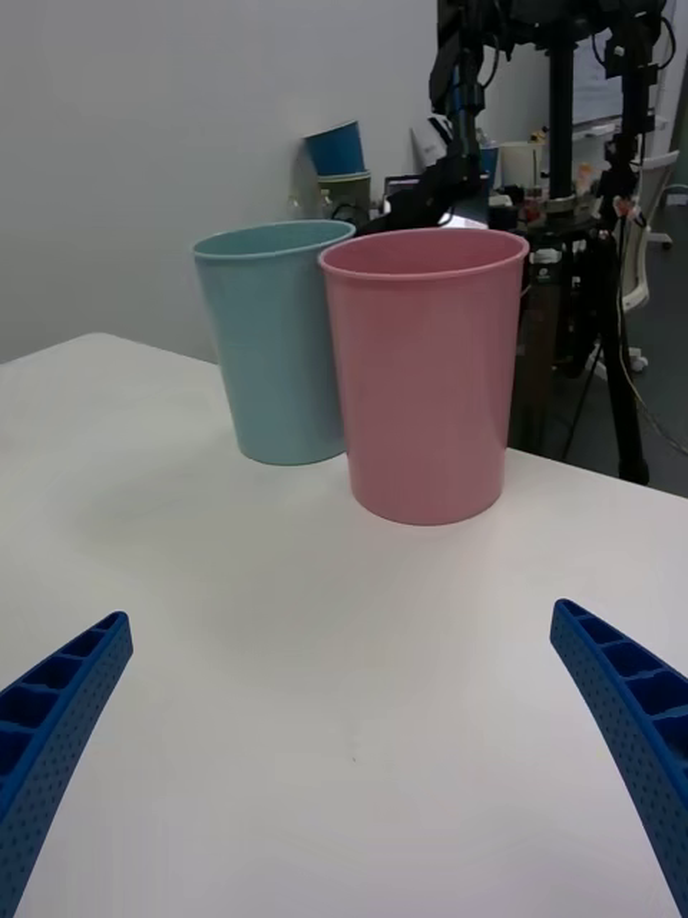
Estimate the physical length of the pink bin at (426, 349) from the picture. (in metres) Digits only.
0.265
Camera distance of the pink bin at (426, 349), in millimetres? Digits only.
409
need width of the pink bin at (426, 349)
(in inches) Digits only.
5.6
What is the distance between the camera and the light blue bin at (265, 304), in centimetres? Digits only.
50.9
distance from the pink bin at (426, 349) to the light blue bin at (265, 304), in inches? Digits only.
6.9
